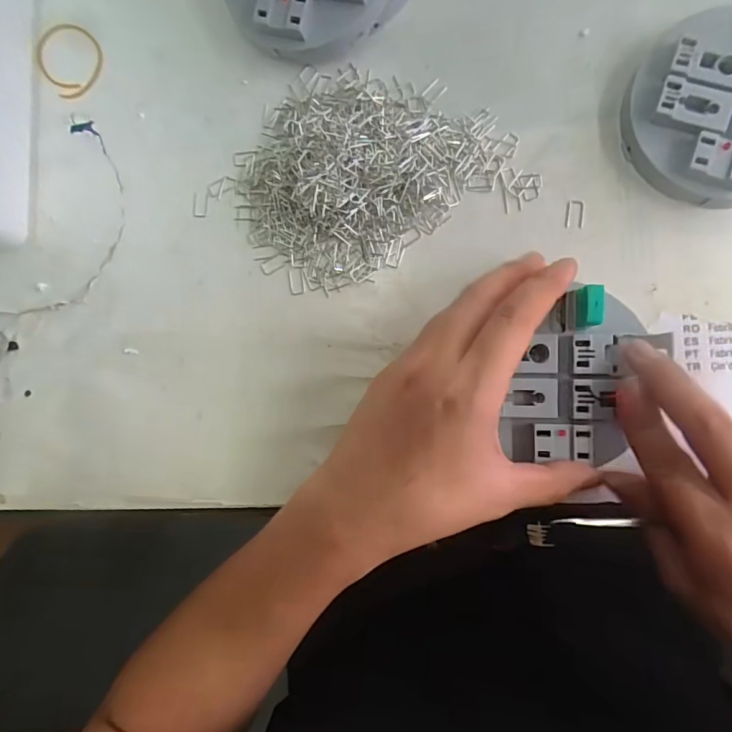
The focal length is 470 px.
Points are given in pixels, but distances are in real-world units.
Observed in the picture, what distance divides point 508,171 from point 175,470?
0.265 m

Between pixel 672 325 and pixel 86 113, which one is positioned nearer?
pixel 672 325

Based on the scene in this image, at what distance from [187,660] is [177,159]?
0.296 m

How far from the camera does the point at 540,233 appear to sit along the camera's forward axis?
0.275m

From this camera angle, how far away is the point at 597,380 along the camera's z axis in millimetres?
249

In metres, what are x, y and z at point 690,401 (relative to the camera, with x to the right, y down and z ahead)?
(0.145, 0.016, 0.211)

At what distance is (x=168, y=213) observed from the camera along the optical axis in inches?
11.67

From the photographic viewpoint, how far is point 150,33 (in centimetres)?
30.4

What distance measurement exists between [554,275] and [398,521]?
134 mm

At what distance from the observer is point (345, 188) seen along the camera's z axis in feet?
0.883

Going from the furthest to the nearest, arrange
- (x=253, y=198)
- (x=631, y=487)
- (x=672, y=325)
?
1. (x=253, y=198)
2. (x=672, y=325)
3. (x=631, y=487)

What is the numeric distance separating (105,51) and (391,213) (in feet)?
0.716

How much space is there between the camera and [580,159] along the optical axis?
0.896 feet

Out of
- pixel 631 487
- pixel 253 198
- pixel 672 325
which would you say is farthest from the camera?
pixel 253 198

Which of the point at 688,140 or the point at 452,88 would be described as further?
the point at 452,88

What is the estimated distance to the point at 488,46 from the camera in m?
0.282

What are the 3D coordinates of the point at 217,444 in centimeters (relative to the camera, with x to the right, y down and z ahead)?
(-9.0, 4.8, 28.6)

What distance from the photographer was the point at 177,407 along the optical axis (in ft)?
0.944

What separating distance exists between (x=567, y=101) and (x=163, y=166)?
24.8cm

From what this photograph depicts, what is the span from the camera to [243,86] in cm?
29.6

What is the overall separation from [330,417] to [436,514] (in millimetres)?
96

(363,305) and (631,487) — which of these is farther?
(363,305)

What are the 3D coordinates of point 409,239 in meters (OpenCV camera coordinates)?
(0.026, -0.075, 0.281)
